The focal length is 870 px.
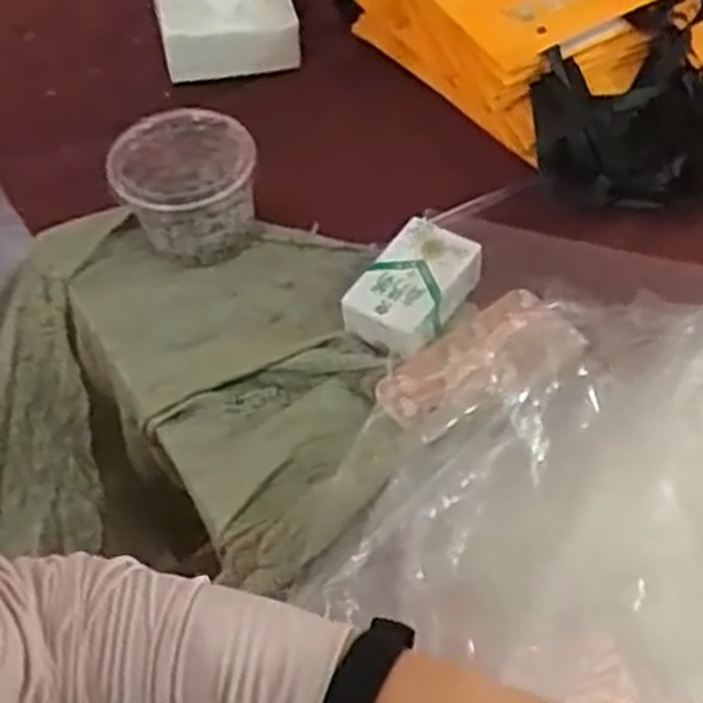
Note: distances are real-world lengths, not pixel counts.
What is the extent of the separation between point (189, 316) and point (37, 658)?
368 millimetres

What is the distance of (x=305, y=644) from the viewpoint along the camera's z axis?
370 millimetres

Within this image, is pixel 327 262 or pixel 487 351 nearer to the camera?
pixel 487 351

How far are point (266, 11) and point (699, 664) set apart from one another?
695 mm

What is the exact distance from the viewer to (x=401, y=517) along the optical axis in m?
0.559

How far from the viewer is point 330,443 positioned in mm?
634

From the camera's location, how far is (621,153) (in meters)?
0.749

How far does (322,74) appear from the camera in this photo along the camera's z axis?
0.932 m

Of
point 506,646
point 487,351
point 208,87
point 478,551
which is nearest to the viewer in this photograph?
point 506,646

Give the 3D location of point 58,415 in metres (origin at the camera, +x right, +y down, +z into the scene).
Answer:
(-0.257, 0.061, 0.810)

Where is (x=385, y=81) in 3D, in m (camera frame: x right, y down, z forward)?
(0.038, -0.265, 0.921)

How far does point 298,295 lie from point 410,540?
0.804 ft

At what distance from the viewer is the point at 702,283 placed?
0.628 metres

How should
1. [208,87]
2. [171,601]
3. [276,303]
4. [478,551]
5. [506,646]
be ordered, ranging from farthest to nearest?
[208,87] → [276,303] → [478,551] → [506,646] → [171,601]

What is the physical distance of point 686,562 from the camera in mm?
496

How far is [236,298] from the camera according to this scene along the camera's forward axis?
71.0 centimetres

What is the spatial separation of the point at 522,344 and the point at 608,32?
28.8 cm

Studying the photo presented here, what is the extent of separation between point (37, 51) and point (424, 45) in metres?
0.389

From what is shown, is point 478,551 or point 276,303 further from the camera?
point 276,303

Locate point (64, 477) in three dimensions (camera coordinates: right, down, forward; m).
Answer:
(-0.256, 0.117, 0.817)

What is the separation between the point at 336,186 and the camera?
3.038 ft

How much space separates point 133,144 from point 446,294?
0.273 m
